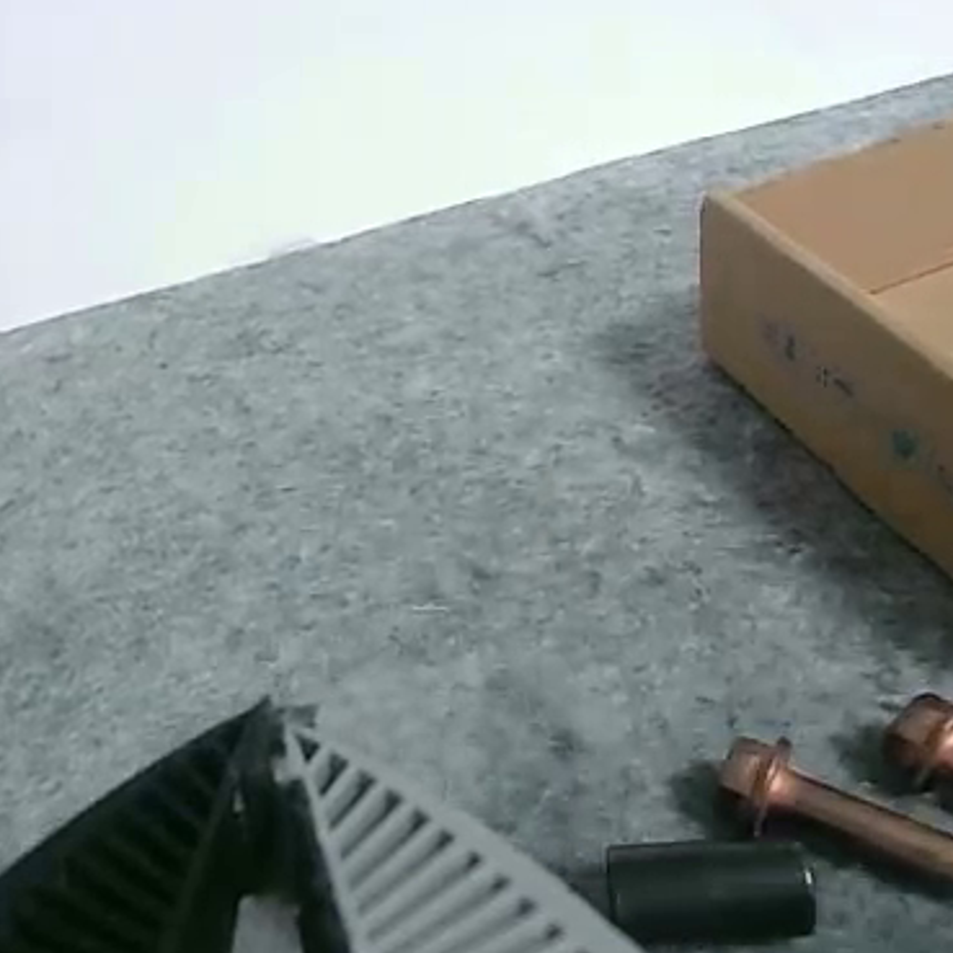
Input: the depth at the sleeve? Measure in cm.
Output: 20.0 cm
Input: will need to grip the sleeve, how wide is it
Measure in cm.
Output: 1.7 cm
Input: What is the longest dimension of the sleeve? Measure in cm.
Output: 3.4 cm
